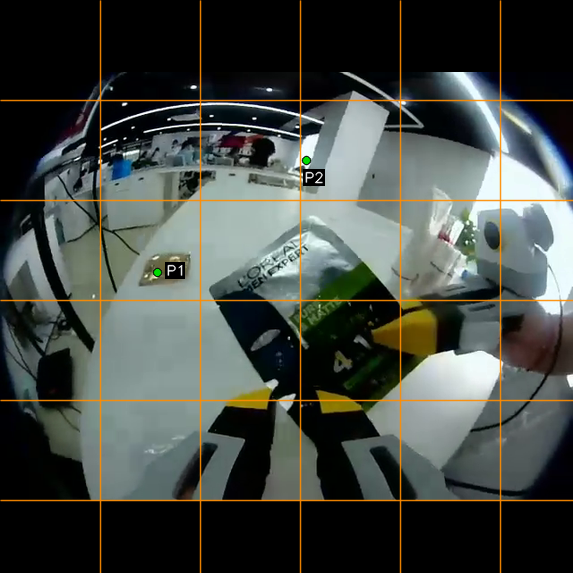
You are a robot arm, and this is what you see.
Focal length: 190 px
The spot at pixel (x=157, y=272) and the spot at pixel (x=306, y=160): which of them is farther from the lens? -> spot at pixel (x=306, y=160)
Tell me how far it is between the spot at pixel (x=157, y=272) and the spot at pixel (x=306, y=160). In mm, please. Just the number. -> 5025
